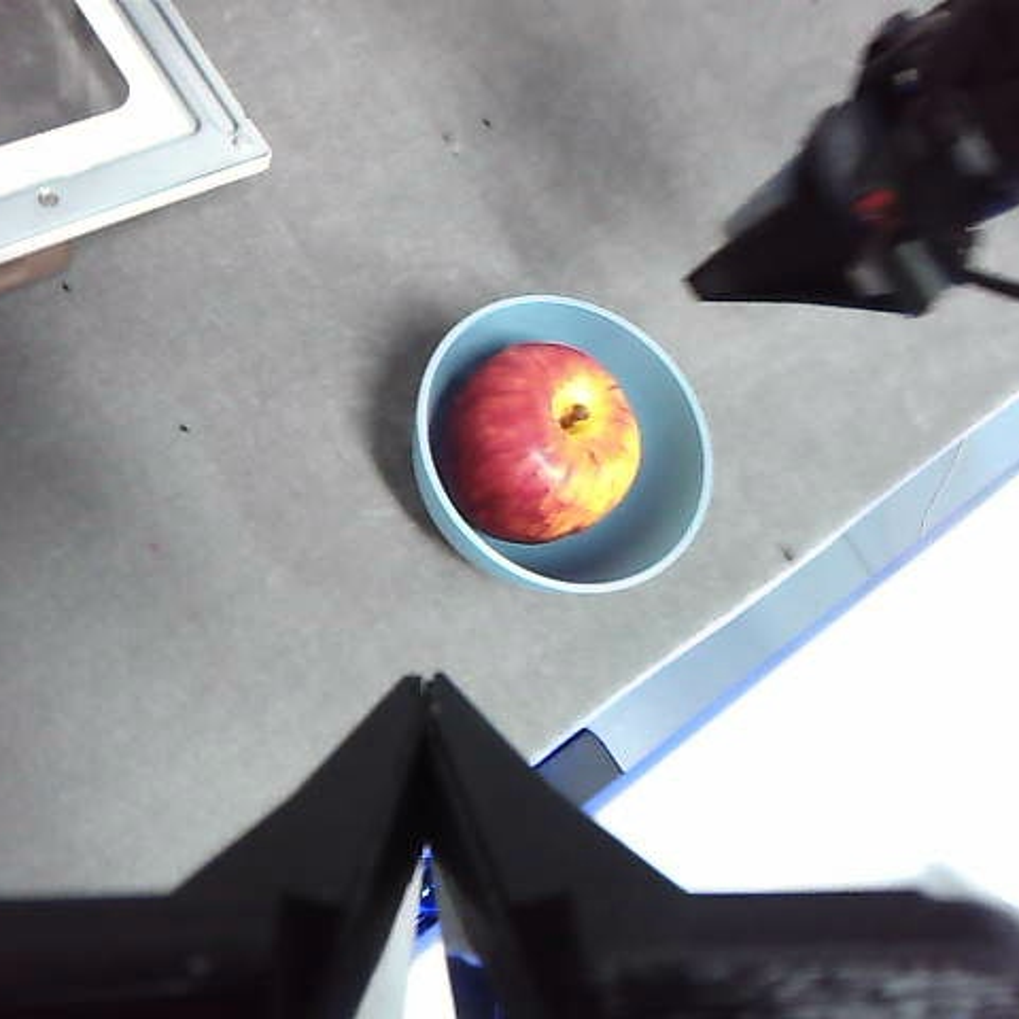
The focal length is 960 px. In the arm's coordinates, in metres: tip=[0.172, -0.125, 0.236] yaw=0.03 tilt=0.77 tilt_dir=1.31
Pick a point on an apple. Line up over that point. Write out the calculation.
Apple: pixel (542, 425)
Spot straight below the gripper: (253, 814)
Gap right in the picture ≈ 0.089 m
Gap up in the picture ≈ 0.131 m
Picture right, in the arm's axes = (cos(yaw), sin(yaw)) = (cos(0.03), sin(0.03)) = (1.000, 0.030)
Picture up, in the arm's axes = (-sin(yaw), cos(yaw)) = (-0.030, 1.000)
Move = gap right × picture right + gap up × picture up = 0.089 × (1.000, 0.030) + 0.131 × (-0.030, 1.000) = (0.085, 0.134) m
New position = tip + move = (0.172, -0.125) + (0.085, 0.134) = (0.257, 0.009) m
Distance to move = √(0.085² + 0.134²) = 0.159 m
Already lined up (within 0.02 m)? 0.159 ≥ 0.02, so no
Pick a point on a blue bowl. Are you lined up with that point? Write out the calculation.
Blue bowl: pixel (650, 529)
Spot straight below the gripper: (253, 814)
Gap right in the picture ≈ 0.145 m
Gap up in the picture ≈ 0.107 m
Picture right, in the arm's axes = (cos(yaw), sin(yaw)) = (cos(0.03), sin(0.03)) = (1.000, 0.030)
Picture up, in the arm's axes = (-sin(yaw), cos(yaw)) = (-0.030, 1.000)
Move = gap right × picture right + gap up × picture up = 0.145 × (1.000, 0.030) + 0.107 × (-0.030, 1.000) = (0.142, 0.111) m
New position = tip + move = (0.172, -0.125) + (0.142, 0.111) = (0.314, -0.014) m
Distance to move = √(0.142² + 0.111²) = 0.180 m
Lined up (within 0.02 m)? 0.180 ≥ 0.02, so no
